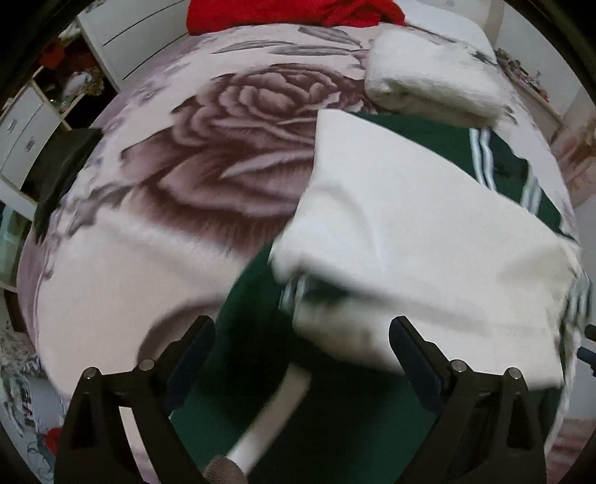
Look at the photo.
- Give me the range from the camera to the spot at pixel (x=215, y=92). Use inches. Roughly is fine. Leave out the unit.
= 13
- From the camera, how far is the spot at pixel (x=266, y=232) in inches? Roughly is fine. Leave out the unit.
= 9
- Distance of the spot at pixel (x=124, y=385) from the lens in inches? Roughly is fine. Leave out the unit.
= 2
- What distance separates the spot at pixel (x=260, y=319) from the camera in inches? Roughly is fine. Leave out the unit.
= 7
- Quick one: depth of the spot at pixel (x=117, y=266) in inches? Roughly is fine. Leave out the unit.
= 9
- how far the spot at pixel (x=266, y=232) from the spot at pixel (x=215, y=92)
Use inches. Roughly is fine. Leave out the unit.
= 12
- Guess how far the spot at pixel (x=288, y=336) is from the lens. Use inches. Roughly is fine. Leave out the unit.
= 7
